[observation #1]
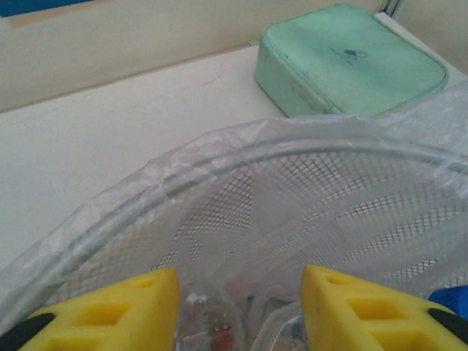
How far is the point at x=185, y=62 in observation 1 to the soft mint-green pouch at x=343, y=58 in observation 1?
30.4 cm
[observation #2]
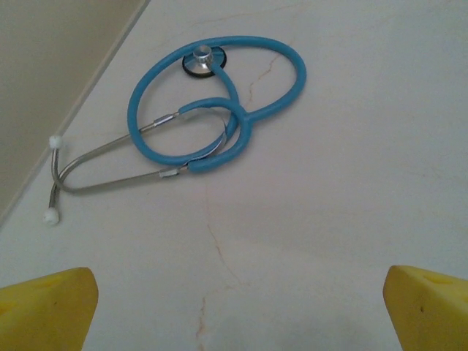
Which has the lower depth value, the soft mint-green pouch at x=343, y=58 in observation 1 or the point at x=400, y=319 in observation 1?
The point at x=400, y=319 in observation 1
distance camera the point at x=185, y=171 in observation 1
9.1 cm
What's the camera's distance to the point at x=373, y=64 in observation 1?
45.6 cm
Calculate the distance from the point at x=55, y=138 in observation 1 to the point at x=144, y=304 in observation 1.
47.1 cm
